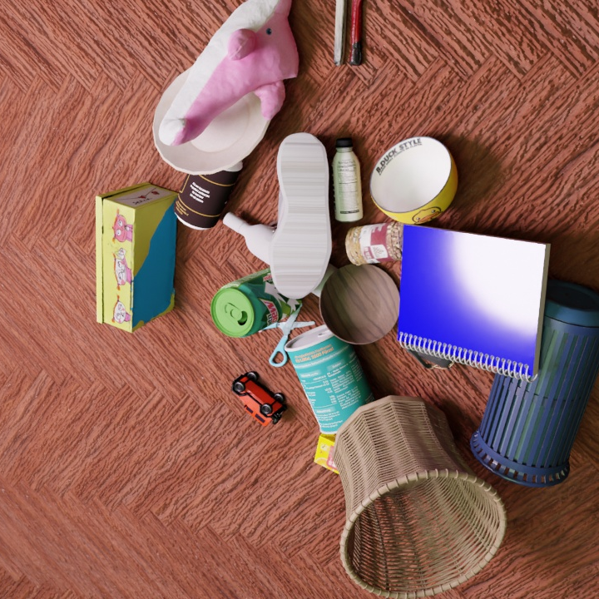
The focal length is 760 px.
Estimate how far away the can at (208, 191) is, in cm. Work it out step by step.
Opposite edges: (240, 161), (208, 229)
Actual span ≈ 11.4 cm
Span in pixels = sqrt((240 - 208)^2 + (229 - 161)^2) = 75 px
Distance from the camera = focal length * actual span / span in pixels = 760 * 11.4 / 75 = 115.5 cm
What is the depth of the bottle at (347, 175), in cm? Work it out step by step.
Opposite edges: (345, 137), (349, 222)
Actual span ≈ 12.1 cm
Span in pixels = sqrt((349 - 345)^2 + (222 - 137)^2) = 85 px
Distance from the camera = focal length * actual span / span in pixels = 760 * 12.1 / 85 = 108.2 cm
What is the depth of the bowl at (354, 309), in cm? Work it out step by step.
Opposite edges: (360, 265), (360, 344)
Actual span ≈ 11.8 cm
Span in pixels = 344 - 265 = 79 px
Distance from the camera = focal length * actual span / span in pixels = 760 * 11.8 / 79 = 113.5 cm
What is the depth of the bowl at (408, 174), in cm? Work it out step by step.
Opposite edges: (369, 182), (457, 182)
Actual span ≈ 11.8 cm
Span in pixels = 457 - 369 = 88 px
Distance from the camera = focal length * actual span / span in pixels = 760 * 11.8 / 88 = 101.9 cm
